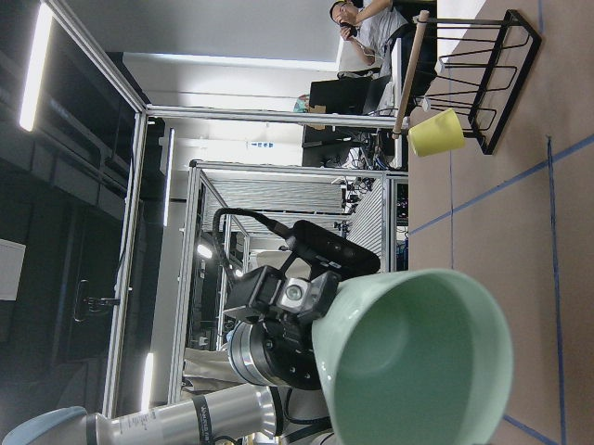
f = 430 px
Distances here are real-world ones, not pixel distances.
Please estimate how far point column 525, row 120 lies from point column 241, row 332. Best guess: 573 millimetres.
Work out how far point column 560, row 243 is from point column 427, row 261. Just about 605 millimetres.
What depth would a depth sensor at the camera report for point column 427, row 261? Estimated at 1197 millimetres.
What distance is point column 294, row 283 from the camera at? Looks like 290 millimetres.
Looking at this photo, what's the depth of point column 439, row 120? The camera is 772 millimetres from point column 439, row 120.
Point column 439, row 120 and point column 294, row 283: distance? Roughly 590 millimetres in a straight line.
Give me the depth of point column 560, row 243. I'd estimate 598 millimetres.
